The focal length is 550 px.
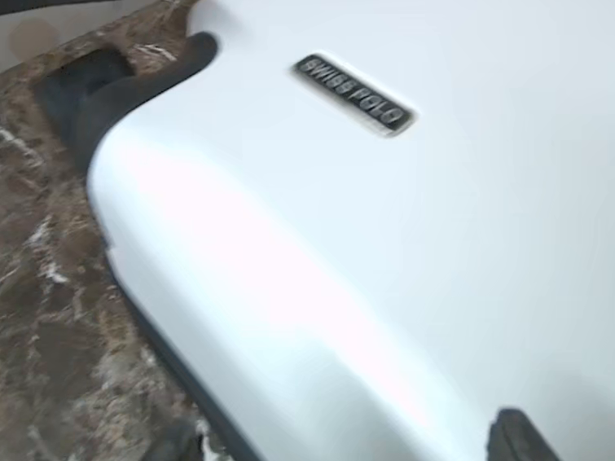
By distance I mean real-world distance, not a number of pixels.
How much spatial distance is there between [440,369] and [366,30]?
0.142 meters

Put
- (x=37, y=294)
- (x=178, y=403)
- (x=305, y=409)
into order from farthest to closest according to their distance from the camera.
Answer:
1. (x=37, y=294)
2. (x=178, y=403)
3. (x=305, y=409)

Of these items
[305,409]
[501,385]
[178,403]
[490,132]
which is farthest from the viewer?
[178,403]

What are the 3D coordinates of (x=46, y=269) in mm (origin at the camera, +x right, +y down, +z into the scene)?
(-208, 25, 467)

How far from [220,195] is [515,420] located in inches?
4.65

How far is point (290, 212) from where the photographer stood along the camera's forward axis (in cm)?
17.4

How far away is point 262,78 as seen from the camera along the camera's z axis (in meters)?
0.215

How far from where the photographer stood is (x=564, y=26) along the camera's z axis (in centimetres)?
21.5

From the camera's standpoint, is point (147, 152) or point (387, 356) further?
point (147, 152)

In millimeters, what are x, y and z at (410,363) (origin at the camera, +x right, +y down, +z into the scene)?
(26, 30, 142)

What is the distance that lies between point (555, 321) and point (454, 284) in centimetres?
2.7

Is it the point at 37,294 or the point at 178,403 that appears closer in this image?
the point at 178,403

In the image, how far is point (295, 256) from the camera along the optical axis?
165mm

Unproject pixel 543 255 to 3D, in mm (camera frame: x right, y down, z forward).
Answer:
(68, 6, 155)

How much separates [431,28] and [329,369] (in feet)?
0.467

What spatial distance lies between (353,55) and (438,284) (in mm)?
105

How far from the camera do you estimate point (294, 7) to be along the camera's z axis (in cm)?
24.2

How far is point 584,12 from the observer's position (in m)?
0.219

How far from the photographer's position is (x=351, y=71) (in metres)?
0.212

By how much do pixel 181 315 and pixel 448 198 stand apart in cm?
10.0

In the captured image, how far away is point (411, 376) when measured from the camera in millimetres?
141

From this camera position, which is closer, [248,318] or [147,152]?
[248,318]

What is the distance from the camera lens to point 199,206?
0.614ft
